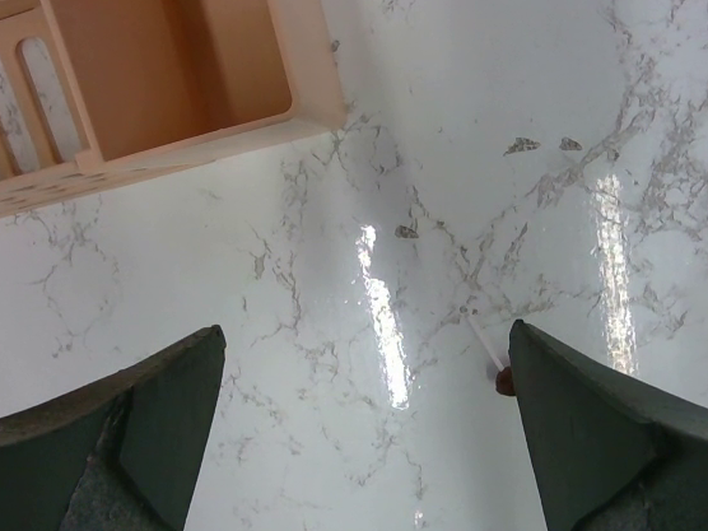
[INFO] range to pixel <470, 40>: 20.9 centimetres.
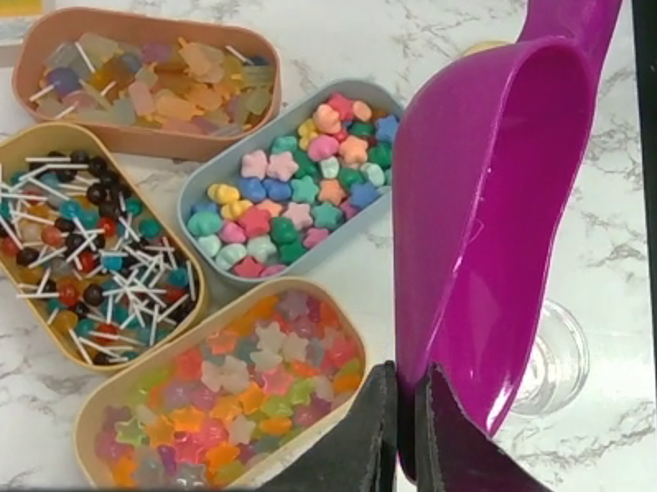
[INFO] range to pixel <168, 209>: 51.8 centimetres.
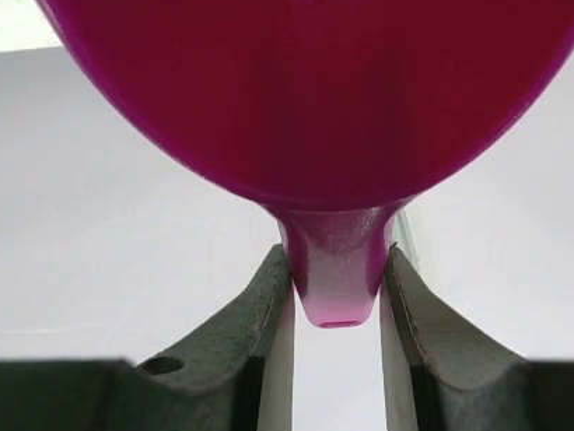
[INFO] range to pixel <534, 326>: 70.5 centimetres.
